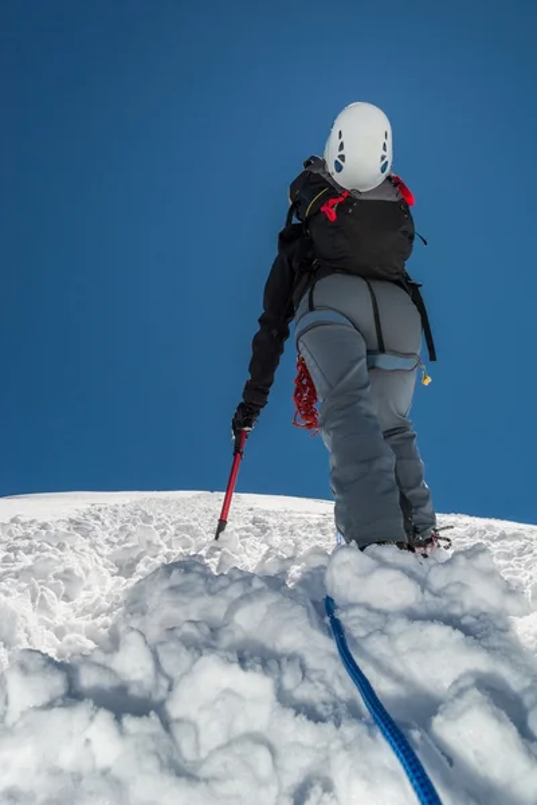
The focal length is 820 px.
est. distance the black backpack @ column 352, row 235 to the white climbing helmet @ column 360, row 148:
0.3 m.
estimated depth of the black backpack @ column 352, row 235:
2.4 m.
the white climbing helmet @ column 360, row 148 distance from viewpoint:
2.5 m.
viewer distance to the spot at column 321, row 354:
2.3 m.
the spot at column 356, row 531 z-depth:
2.1 m.
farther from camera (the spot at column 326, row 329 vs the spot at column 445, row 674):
The spot at column 326, row 329.
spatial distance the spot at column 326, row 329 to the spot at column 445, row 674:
1.1 m.
